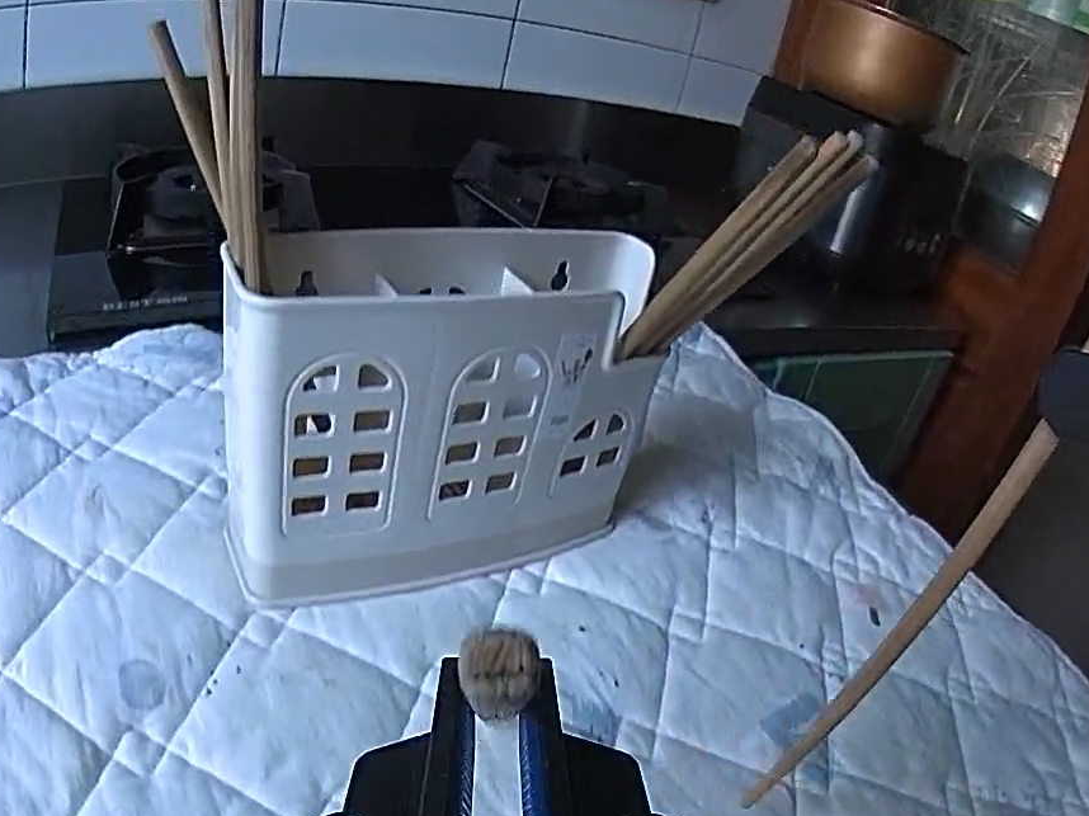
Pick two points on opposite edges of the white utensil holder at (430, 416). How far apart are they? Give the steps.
Physical size ≈ 15.6 cm
Opposite edges: (439, 230), (449, 579)
Size in pixels = √((449 − 439)² + (579 − 230)²) = 349 px
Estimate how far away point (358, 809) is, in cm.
8.9
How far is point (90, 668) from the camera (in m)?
0.277
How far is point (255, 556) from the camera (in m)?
0.315
